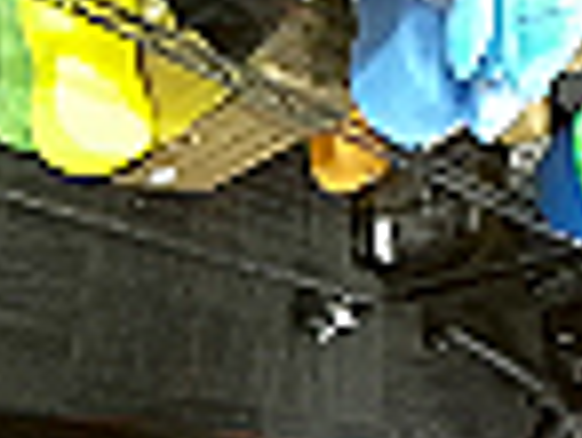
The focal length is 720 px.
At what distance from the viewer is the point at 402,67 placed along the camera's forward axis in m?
0.588

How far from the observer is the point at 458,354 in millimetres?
1573

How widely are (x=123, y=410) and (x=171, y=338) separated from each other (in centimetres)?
13.9

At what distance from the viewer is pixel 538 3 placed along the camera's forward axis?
56.6 centimetres

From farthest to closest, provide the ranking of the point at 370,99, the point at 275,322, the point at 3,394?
the point at 275,322, the point at 3,394, the point at 370,99

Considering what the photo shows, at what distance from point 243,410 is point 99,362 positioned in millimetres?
268

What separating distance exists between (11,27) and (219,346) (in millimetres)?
609

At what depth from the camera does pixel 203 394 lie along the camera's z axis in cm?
115.1

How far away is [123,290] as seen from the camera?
1112 mm

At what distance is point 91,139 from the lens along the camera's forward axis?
76.1 cm

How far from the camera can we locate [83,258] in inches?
42.78

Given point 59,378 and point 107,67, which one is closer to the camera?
point 107,67

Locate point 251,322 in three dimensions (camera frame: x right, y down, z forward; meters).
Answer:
(-0.068, 0.183, 1.250)

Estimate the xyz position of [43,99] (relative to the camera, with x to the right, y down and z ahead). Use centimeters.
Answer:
(-25.0, -12.0, 75.1)

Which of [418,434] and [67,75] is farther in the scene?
[418,434]

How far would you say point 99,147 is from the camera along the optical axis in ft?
2.516

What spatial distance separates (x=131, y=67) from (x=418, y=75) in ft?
1.111
